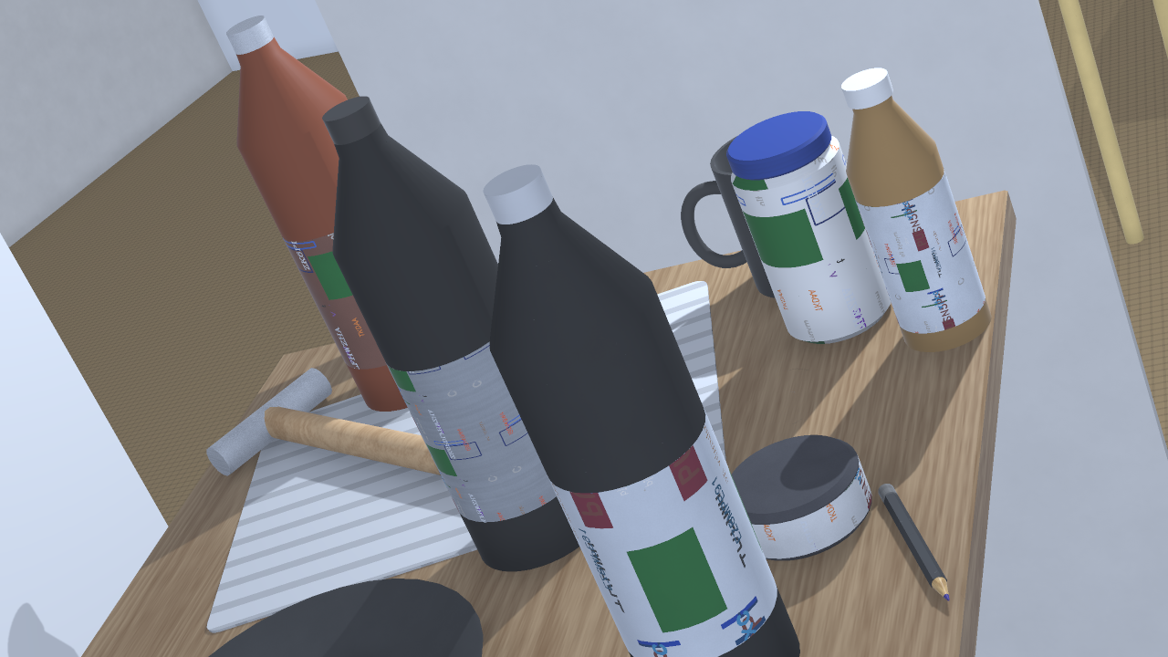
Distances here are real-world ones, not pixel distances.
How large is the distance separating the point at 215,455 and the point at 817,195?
524 millimetres

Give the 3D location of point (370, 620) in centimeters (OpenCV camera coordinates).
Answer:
(-13.5, 18.4, 122.0)

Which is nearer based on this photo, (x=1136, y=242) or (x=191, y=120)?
(x=1136, y=242)

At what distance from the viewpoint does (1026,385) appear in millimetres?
1918

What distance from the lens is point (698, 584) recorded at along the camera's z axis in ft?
3.240

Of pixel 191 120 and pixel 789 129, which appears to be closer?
pixel 789 129

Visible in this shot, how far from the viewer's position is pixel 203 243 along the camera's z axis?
15.216ft

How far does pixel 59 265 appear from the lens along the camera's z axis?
4900 millimetres

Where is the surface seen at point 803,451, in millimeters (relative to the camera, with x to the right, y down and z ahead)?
(131, 73, 1157)

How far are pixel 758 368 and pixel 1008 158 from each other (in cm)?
56.4

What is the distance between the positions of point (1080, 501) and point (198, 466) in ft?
6.592

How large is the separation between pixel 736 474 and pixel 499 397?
15.0 centimetres

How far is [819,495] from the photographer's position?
3.641ft

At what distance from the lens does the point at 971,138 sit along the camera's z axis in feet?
5.881

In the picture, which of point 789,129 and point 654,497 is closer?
point 654,497

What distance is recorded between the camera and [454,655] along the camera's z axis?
1.145 metres

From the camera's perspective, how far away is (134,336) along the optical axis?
4273mm
